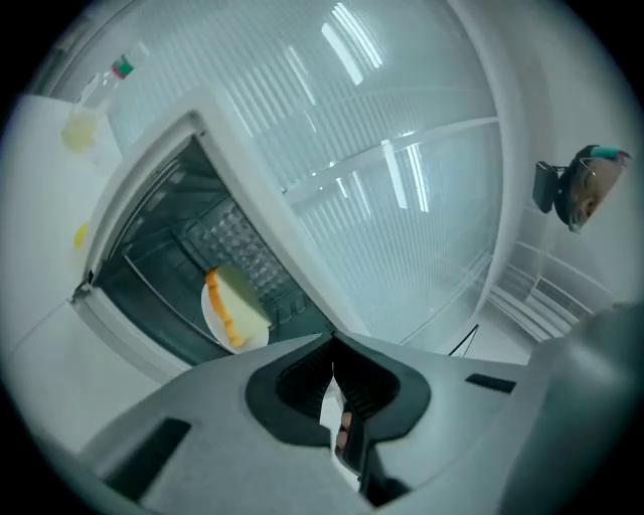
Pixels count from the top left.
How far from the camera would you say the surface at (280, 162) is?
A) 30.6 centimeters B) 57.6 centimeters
A
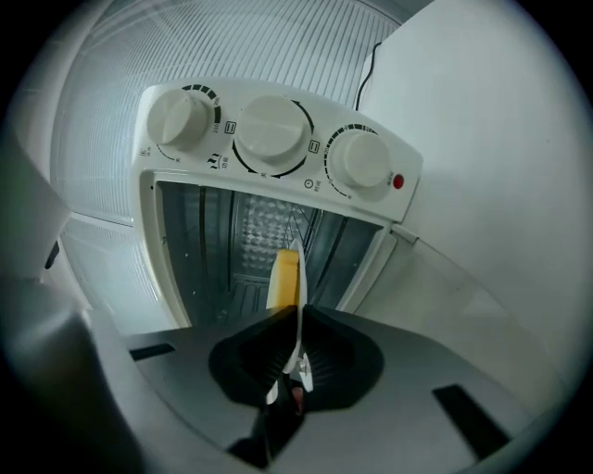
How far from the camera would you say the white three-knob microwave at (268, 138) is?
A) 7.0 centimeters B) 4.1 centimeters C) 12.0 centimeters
A
